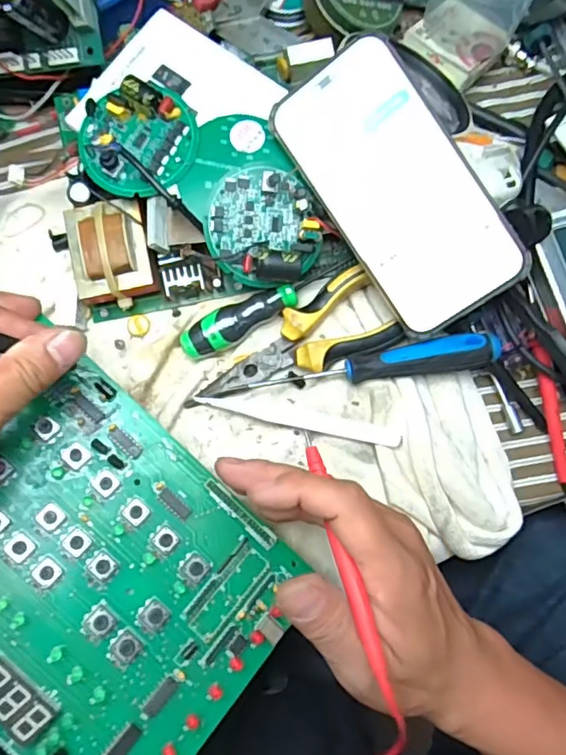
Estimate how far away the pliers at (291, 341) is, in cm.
35.2
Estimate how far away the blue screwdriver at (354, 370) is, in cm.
34.0
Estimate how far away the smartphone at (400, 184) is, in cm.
32.2
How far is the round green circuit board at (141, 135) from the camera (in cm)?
33.2
